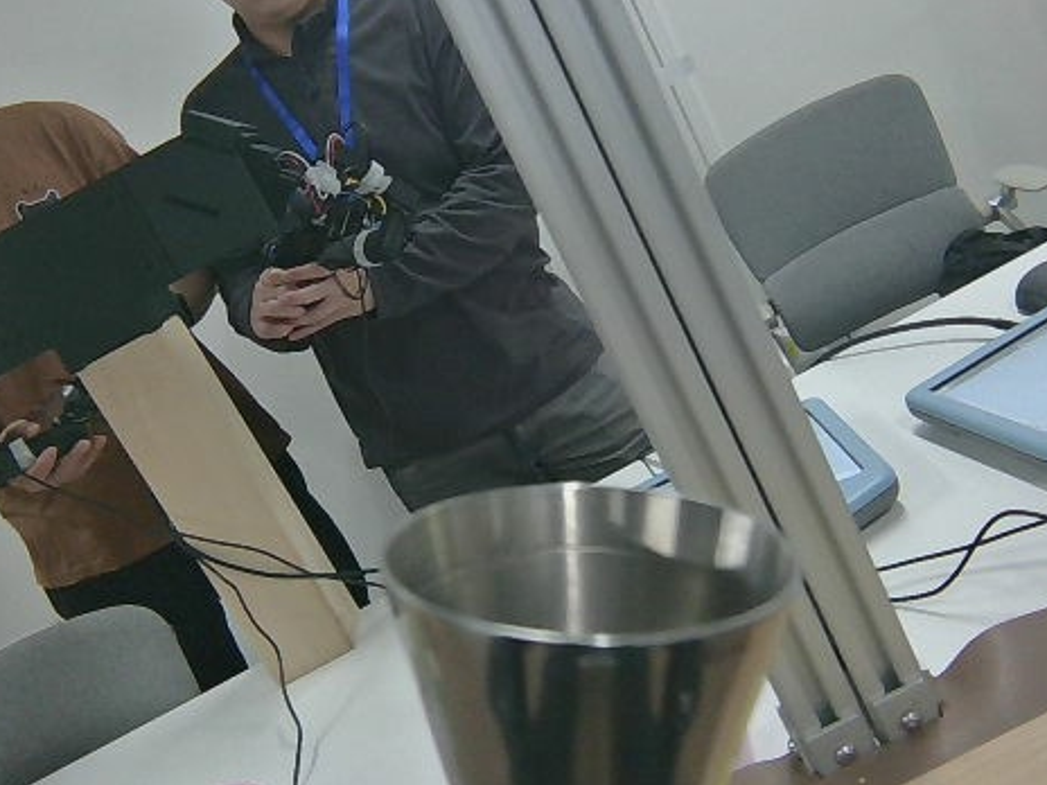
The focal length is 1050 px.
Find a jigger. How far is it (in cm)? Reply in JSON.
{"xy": [556, 673], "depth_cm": 15.0}
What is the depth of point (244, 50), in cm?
142.0
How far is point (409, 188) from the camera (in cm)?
135.6
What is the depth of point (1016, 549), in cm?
72.8
